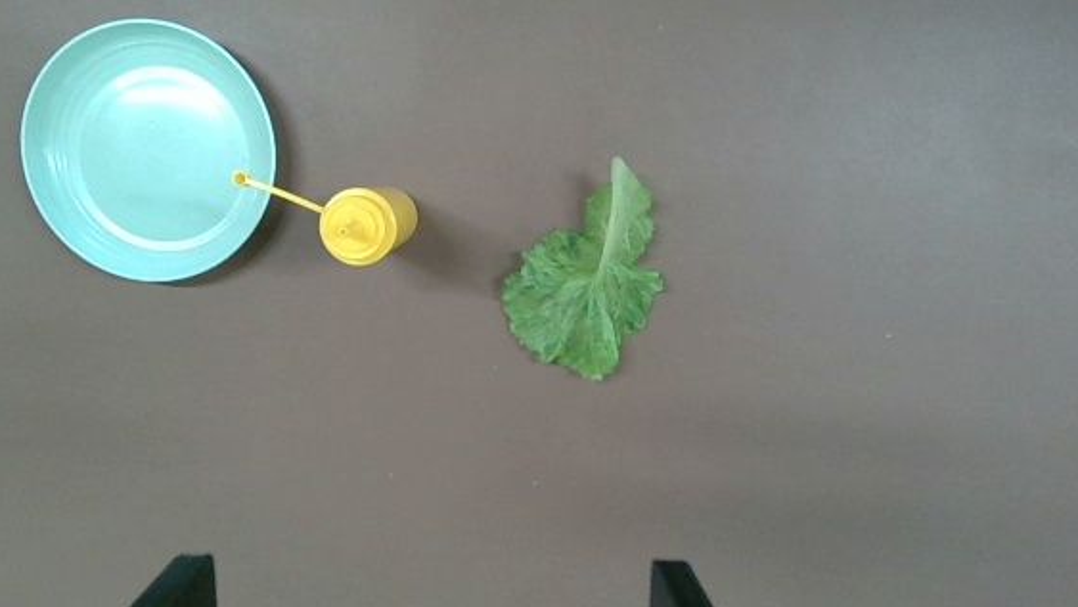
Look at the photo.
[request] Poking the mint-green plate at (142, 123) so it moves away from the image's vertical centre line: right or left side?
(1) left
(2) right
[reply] 2
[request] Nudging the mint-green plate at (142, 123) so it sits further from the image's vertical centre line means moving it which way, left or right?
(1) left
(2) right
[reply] 1
